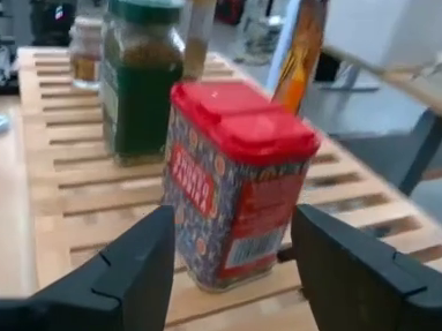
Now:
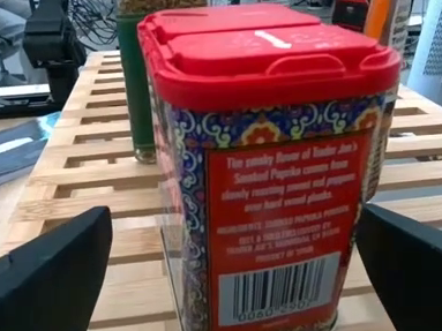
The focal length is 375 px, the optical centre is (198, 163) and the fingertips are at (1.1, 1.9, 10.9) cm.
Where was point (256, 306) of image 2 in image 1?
[245, 256]
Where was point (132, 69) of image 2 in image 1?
[124, 99]
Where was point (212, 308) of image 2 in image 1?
[224, 259]
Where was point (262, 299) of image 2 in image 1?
[248, 252]
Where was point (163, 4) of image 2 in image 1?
[155, 58]
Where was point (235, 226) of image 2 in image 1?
[248, 215]
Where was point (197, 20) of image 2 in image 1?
[217, 99]
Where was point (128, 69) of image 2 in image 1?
[120, 98]
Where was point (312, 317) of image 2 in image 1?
[266, 260]
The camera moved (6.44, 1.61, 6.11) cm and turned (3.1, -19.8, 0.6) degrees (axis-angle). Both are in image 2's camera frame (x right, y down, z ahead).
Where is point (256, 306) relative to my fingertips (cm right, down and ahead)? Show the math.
Match in image 1: (245, 256)
Lens distortion: small
With the camera's turn undone = (245, 256) rotated by (-3.1, 19.8, -0.6) degrees = (392, 289)
Disparity in x = 392 - 256 = 136 px
Pixels from centre = 392 - 198 = 194 px
Depth = (focal length · move right - pixels from centre · move ahead) / disparity = (375 · 6.44 - 194 · 6.11) / 136 = (2415 - 1185.34) / 136 = 1229.66 / 136 = 9.0 cm
Right of the camera = (x - centre x) · depth / focal length = (256 - 198) · 9.0 / 375 = 1.4 cm
Down from the camera = (y - centre y) · depth / focal length = (306 - 163) · 9.0 / 375 = 3.4 cm
From the fingertips = (right, down, depth) - fingertips = (1.4, 3.4, 9.0) - (1.1, 1.9, 10.9) = (0.3, 1.5, -1.9) cm
Between the fingers? yes
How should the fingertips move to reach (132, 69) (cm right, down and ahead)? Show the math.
Match in image 1: (124, 99)
Lens distortion: small
With the camera's turn undone = (124, 99) rotated by (-3.1, 19.8, -0.6) degrees = (255, 120)
Disparity in x = 255 - 132 = 123 px
Pixels from centre = 255 - 198 = 57 px
Depth = (focal length · move right - pixels from centre · move ahead) / disparity = (375 · 6.44 - 57 · 6.11) / 123 = (2415 - 348.27) / 123 = 2066.73 / 123 = 16.8 cm
Right of the camera = (x - centre x) · depth / focal length = (132 - 198) · 16.8 / 375 = -3.0 cm
Down from the camera = (y - centre y) · depth / focal length = (69 - 163) · 16.8 / 375 = -4.2 cm
From the fingertips = (right, down, depth) - fingertips = (-3.0, -4.2, 16.8) - (1.1, 1.9, 10.9) = (-4.1, -6.1, 5.9) cm
Between the fingers? no
